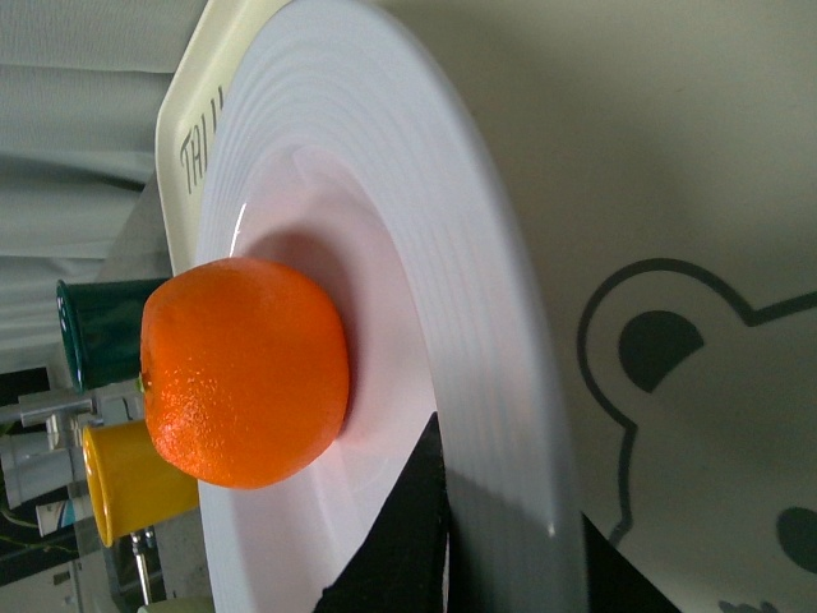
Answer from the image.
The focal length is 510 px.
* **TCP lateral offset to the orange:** Left by 5.2 cm
